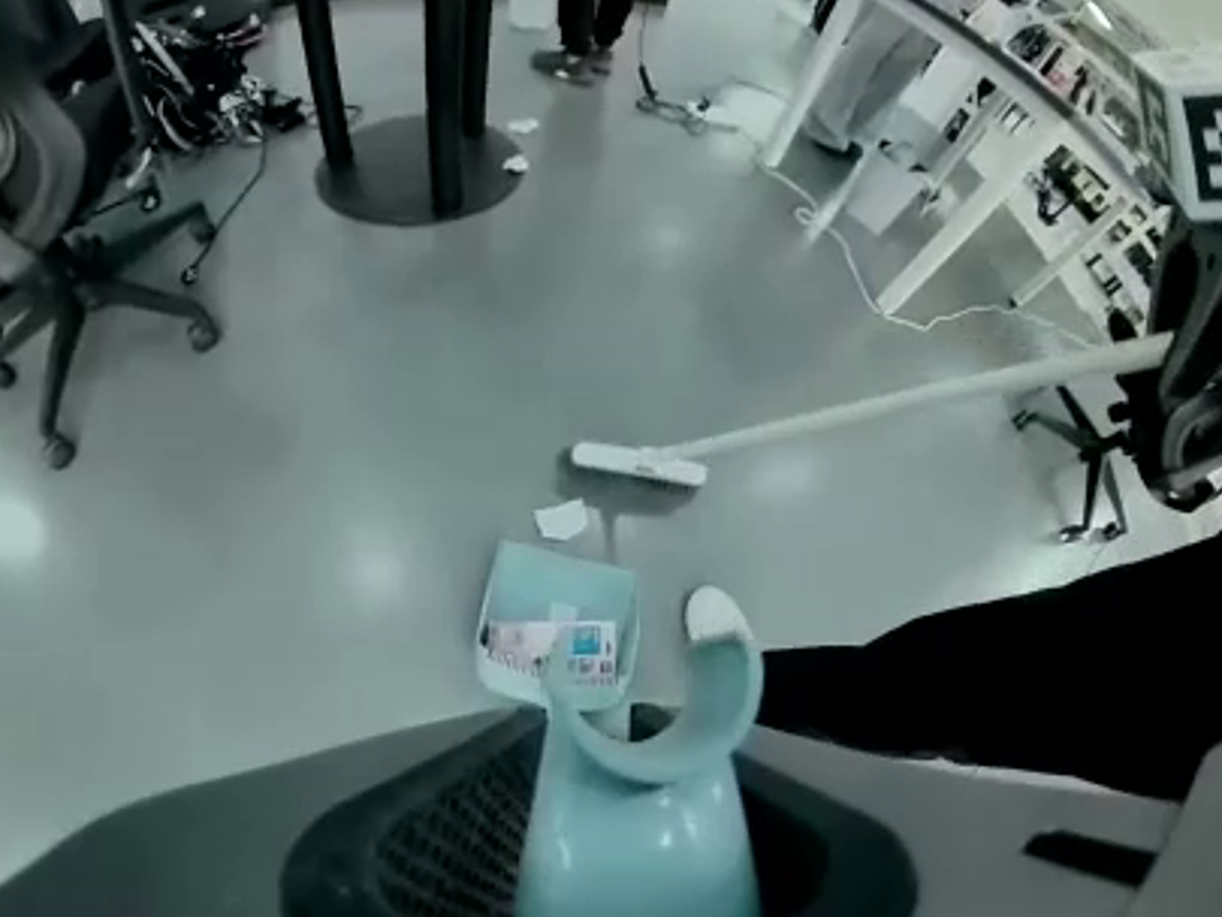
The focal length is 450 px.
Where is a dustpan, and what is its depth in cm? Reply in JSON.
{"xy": [553, 625], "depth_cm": 71.4}
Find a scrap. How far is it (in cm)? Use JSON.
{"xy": [565, 523], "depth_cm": 79.3}
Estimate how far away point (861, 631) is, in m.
0.84
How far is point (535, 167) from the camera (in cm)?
116.0
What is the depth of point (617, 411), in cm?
89.4
